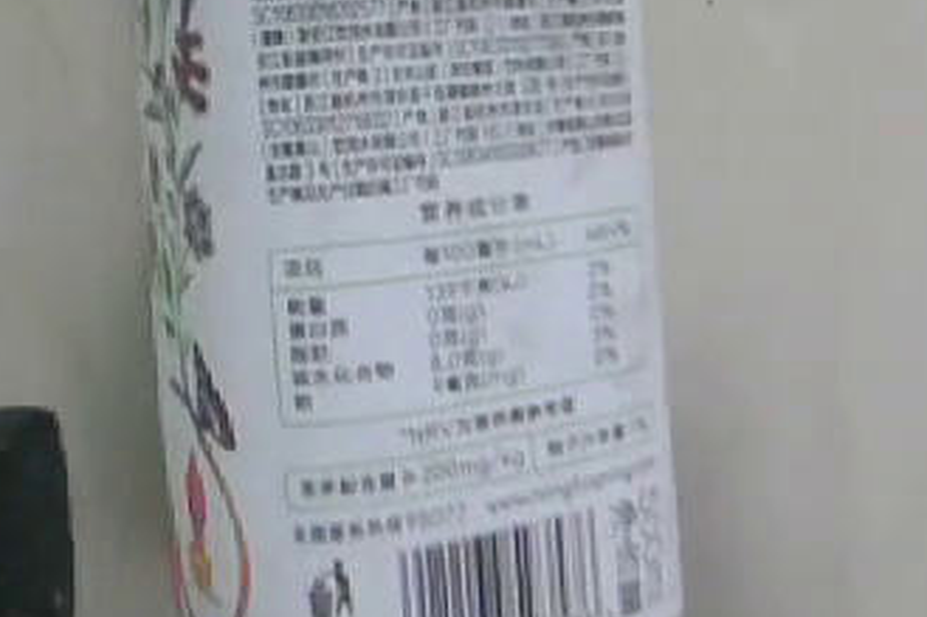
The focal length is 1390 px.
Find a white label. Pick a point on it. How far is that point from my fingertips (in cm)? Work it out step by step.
Where the fingertips would meet: at (507, 493), depth: about 12.0 cm
White label: at (421, 240), depth: about 15.3 cm
Forward = object depth - fingertip depth = 15.3 - 12.0 = 3.3 cm
Right of the fingertips: about -1.0 cm
Down from the fingertips: about -1.9 cm
Straight-line distance = sqrt(forward^2 + right^2 + down^2) = sqrt(3.3^2 + (-1.0)^2 + (-1.9)^2) = 3.9 cm
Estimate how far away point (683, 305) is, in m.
0.242
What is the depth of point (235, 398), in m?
0.153
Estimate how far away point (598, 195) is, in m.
0.165
